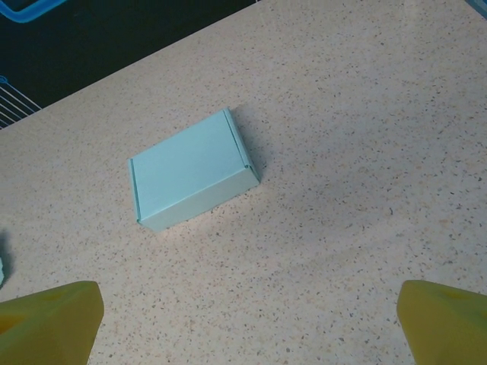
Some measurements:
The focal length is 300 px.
**How far do I shift left or right to line up with the thin teal paper box at pixel (200, 167)? (Unit: cm) Number only. Count left as positive.**
5.5

**Tell me the distance from the camera to the thin teal paper box at pixel (200, 167). (Unit: cm) Number only.**
35.6

